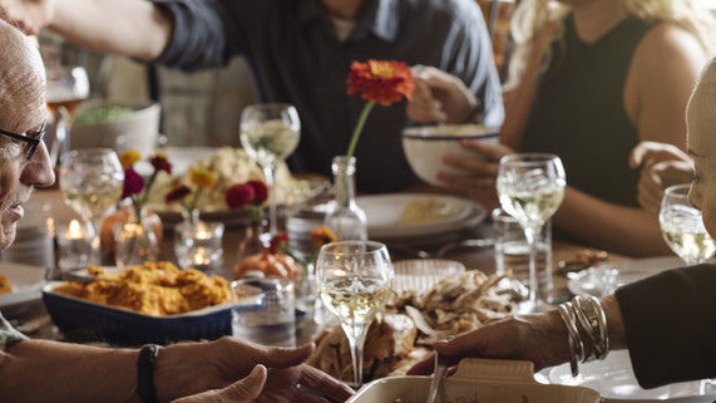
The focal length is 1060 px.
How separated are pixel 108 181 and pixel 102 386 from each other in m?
0.74

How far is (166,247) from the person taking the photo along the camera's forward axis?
2.37 meters

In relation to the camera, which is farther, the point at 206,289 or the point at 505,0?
the point at 505,0

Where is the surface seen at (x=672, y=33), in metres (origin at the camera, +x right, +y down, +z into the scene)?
(0.74, -0.40, 2.53)

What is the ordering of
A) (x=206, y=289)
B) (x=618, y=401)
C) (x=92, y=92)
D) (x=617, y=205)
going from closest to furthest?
(x=618, y=401) → (x=206, y=289) → (x=617, y=205) → (x=92, y=92)

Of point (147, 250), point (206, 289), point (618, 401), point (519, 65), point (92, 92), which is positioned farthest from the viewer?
point (92, 92)

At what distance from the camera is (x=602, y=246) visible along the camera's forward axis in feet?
7.74

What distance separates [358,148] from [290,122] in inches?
38.1

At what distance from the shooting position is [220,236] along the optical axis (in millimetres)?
2168

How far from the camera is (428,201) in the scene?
2.50 metres

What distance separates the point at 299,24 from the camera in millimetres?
3503

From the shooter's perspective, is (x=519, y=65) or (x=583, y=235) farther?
(x=519, y=65)

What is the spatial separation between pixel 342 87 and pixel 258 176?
88 cm

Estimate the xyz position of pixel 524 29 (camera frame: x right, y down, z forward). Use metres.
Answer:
(0.48, -0.49, 3.07)

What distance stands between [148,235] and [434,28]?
5.08 ft

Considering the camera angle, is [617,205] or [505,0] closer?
[617,205]

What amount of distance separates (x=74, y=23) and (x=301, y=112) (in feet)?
2.79

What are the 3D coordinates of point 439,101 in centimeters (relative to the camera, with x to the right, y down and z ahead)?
(22, -27, 285)

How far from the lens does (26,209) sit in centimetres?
239

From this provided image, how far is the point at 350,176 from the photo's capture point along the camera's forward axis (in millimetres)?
2057

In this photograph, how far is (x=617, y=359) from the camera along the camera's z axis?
1.56m

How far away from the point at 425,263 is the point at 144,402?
0.66 m

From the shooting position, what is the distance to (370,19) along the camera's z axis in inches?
132
